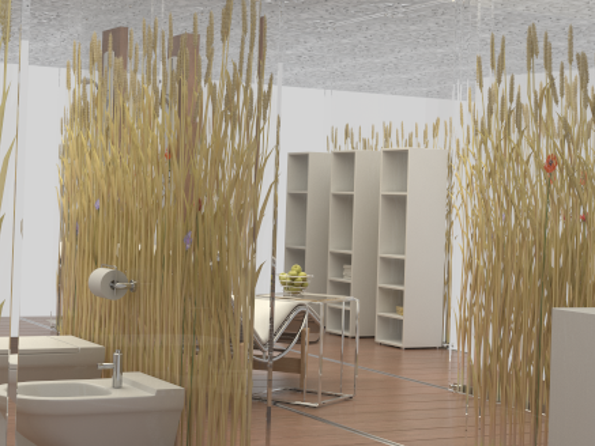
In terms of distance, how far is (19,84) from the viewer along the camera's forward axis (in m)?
2.02

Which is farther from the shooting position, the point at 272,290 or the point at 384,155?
the point at 384,155

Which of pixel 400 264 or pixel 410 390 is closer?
pixel 410 390

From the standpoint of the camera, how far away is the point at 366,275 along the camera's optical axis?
376 inches

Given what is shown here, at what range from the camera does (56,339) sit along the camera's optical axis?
5.00m

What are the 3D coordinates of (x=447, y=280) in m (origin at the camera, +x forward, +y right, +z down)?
(9.05, 1.10, 0.42)

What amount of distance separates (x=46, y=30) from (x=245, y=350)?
372 inches

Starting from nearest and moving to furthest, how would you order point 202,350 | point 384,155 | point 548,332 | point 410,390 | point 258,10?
point 258,10
point 202,350
point 548,332
point 410,390
point 384,155

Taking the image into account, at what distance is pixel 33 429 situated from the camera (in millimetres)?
3976

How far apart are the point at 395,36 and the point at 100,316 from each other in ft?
17.6

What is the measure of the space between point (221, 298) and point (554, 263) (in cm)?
127

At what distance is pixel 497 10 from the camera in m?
4.72

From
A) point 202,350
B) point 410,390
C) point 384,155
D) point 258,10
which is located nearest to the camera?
point 258,10

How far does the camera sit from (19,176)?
79.7 inches

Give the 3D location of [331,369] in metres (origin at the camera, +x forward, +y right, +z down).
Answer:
(7.68, 0.21, 0.92)

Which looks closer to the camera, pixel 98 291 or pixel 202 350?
pixel 202 350

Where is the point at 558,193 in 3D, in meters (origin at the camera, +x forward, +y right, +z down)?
(4.42, 0.93, -0.11)

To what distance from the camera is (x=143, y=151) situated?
452cm

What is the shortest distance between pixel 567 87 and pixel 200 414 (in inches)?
68.4

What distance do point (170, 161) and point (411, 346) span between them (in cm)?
493

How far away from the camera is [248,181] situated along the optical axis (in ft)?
12.5

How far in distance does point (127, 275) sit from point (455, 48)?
4.98 m

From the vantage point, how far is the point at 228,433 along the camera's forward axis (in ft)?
12.7
